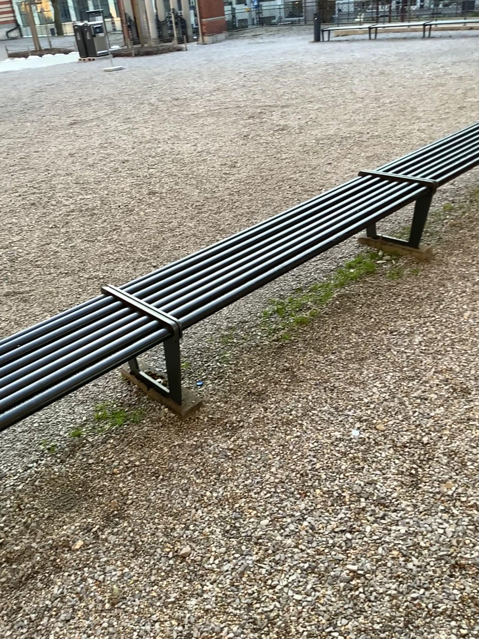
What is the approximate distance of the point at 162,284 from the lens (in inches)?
94.3

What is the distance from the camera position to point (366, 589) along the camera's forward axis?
5.15ft

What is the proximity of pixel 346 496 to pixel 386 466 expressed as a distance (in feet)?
0.70

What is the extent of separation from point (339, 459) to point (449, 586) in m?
0.57

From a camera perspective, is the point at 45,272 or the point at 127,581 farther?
the point at 45,272

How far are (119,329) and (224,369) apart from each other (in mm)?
669

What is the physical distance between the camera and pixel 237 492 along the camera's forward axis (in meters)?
1.93

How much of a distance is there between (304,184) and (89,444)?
342 cm

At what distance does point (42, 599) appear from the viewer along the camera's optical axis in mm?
1637

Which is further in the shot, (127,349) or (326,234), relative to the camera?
(326,234)

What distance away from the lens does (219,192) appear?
489 cm

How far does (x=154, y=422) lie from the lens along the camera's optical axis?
232 centimetres

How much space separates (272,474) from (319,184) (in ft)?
11.4

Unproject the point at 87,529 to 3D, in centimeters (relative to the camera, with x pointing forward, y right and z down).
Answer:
(185, -53, 76)

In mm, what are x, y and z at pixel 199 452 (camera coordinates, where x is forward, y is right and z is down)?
(2137, -157, 565)

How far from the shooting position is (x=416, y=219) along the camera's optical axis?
3369mm

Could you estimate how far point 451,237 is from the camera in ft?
12.1

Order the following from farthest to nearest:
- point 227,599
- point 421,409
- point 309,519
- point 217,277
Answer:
point 217,277, point 421,409, point 309,519, point 227,599

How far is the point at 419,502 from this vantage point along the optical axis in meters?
1.82

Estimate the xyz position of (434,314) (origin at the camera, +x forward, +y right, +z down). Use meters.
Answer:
(2.84, 1.06, 0.01)

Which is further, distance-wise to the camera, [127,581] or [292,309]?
[292,309]

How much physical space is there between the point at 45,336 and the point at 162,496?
2.56 ft

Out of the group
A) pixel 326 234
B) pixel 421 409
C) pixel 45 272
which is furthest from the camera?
pixel 45 272
